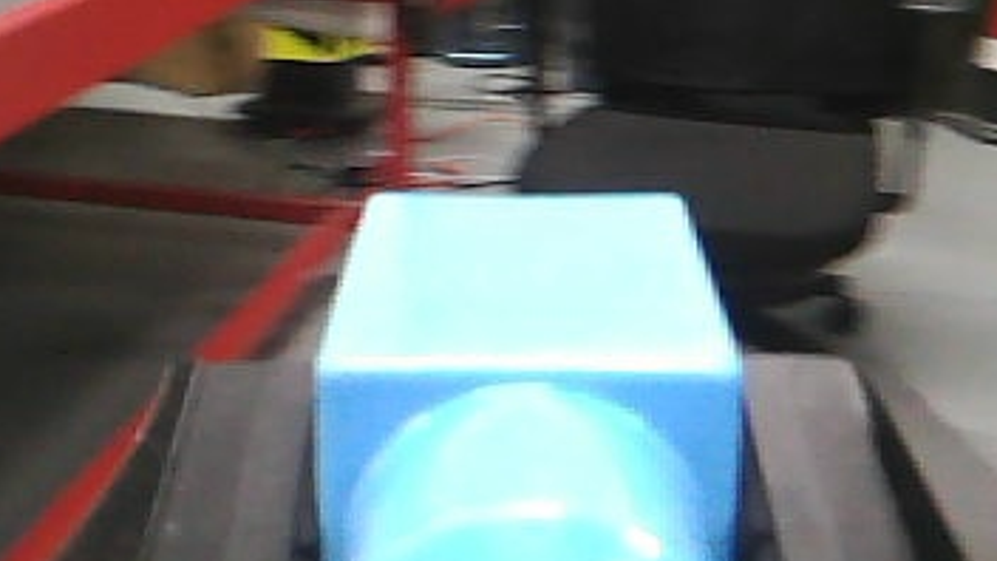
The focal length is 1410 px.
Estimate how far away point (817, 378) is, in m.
0.107
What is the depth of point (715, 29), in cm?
210.6
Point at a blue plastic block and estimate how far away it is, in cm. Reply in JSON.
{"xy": [528, 352], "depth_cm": 9.5}
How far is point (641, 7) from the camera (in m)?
2.158
